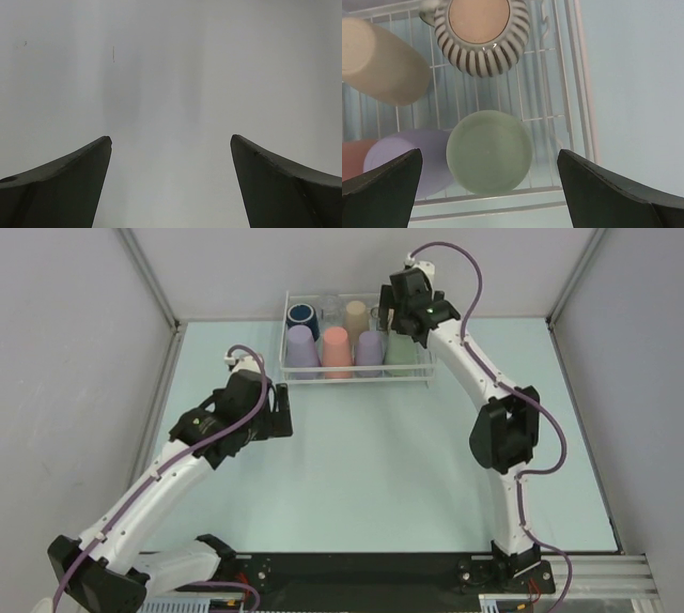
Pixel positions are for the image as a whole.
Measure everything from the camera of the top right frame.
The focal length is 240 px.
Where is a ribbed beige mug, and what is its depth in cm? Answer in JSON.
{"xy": [481, 25], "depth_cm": 22.3}
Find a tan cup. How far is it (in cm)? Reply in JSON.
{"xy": [375, 61], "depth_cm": 20.7}
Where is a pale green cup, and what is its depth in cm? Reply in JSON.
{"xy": [488, 135], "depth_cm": 16.7}
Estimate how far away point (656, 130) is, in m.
0.32
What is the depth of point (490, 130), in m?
0.17
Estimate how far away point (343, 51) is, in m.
0.20
